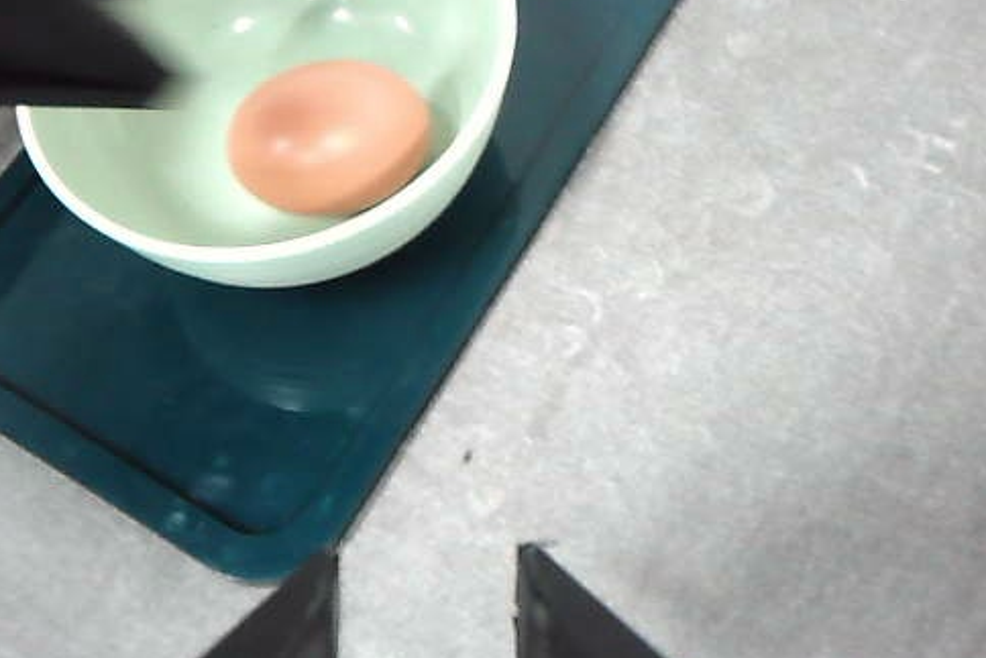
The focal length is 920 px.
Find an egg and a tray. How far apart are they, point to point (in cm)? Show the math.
Egg: at (329, 139), depth: about 24.4 cm
Tray: at (237, 418), depth: about 26.7 cm
Difference across the image: about 8.1 cm
Depth difference = 26.7 - 24.4 = 2.3 cm
Total distance = sqrt(difference across the image^2 + depth difference^2) = sqrt(8.1^2 + 2.3^2) = 8.4 cm
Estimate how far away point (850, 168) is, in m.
0.278
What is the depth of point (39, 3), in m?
0.181
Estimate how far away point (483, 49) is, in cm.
24.9
